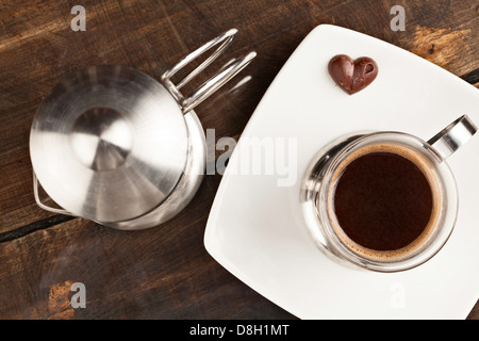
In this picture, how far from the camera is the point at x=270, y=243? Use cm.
41.2
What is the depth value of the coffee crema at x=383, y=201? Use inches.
15.7
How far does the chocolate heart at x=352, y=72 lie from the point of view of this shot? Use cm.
40.1
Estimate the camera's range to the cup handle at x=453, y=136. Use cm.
38.2
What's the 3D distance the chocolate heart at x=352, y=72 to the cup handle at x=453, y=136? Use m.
0.061
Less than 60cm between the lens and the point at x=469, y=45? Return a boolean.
true
